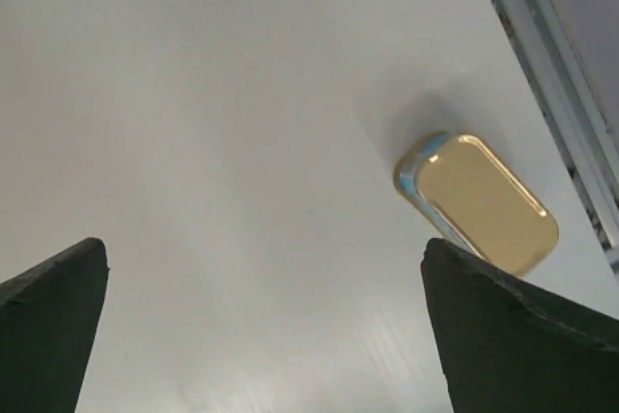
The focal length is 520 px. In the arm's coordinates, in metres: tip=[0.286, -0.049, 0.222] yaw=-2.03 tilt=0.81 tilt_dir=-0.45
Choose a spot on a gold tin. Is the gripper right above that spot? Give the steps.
Gold tin: pixel (451, 175)
Spot straight below the gripper: (267, 185)
Gap right in the image ≈ 0.111 m
Gap up in the image ≈ 0.009 m
Image right, in the arm's axes = (cos(yaw), sin(yaw)) = (cos(-2.03), sin(-2.03)) = (-0.443, -0.896)
Image up, in the arm's axes = (-sin(yaw), cos(yaw)) = (0.896, -0.443)
Move = gap right × image right + gap up × image up = 0.111 × (-0.443, -0.896) + 0.009 × (0.896, -0.443) = (-0.041, -0.103) m
Goal = tip + move = (0.286, -0.049) + (-0.041, -0.103) = (0.245, -0.152) m
Length of the move = √((-0.041)² + (-0.103)²) = 0.111 m
Lined up (within 0.02 m)? 0.111 ≥ 0.02, so no
